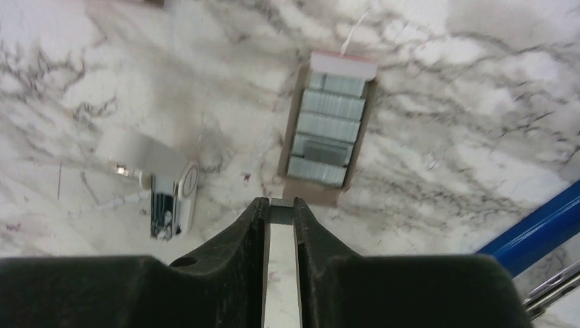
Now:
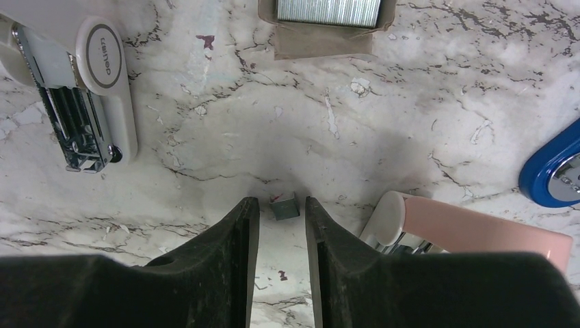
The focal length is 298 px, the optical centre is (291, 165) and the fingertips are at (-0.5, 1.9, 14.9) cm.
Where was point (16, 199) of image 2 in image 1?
[102, 244]
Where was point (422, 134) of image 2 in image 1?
[371, 247]
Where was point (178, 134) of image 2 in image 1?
[218, 222]
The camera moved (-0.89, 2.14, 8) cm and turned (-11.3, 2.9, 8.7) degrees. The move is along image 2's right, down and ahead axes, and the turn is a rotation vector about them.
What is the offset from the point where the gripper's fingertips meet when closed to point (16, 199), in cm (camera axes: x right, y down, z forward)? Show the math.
Same point in image 1: (102, 244)
Lens distortion: small
Without the rotation = (102, 244) rotated by (11.3, -2.9, -8.7) degrees = (98, 213)
Shift in x = 98 - 16 = 82 px
Pixels from centre = 98 - 291 = -193 px
Depth = (focal length · move right - pixels from centre · move ahead) / shift = (298 · (-0.89) - (-193) · 8) / 82 = (-265.22 - (-1544)) / 82 = 1278.78 / 82 = 15.6 cm
Right of the camera ≈ -14.7 cm
Down from the camera ≈ 1.8 cm
Offset = (right, down, depth) - fingertips = (-14.7, 1.8, 15.6) - (-0.5, 1.9, 14.9) = (-14.2, -0.1, 0.7) cm
If I closed now, would that point be between the fingertips? no
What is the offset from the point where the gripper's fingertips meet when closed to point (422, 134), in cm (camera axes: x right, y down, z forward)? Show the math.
Same point in image 1: (371, 247)
Lens distortion: small
Without the rotation = (371, 247) rotated by (11.3, -2.9, -8.7) degrees = (360, 175)
Shift in x = 360 - 422 = -62 px
Pixels from centre = 360 - 291 = 69 px
Depth = (focal length · move right - pixels from centre · move ahead) / shift = (298 · (-0.89) - 69 · 8) / (-62) = (-265.22 - 552) / (-62) = -817.22 / (-62) = 13.2 cm
Right of the camera = (x - centre x) · depth / focal length = (422 - 291) · 13.2 / 298 = 5.8 cm
Down from the camera = (y - centre y) · depth / focal length = (134 - 165) · 13.2 / 298 = -1.4 cm
Offset = (right, down, depth) - fingertips = (5.8, -1.4, 13.2) - (-0.5, 1.9, 14.9) = (6.3, -3.3, -1.7) cm
If I closed now, would that point be between the fingertips? no
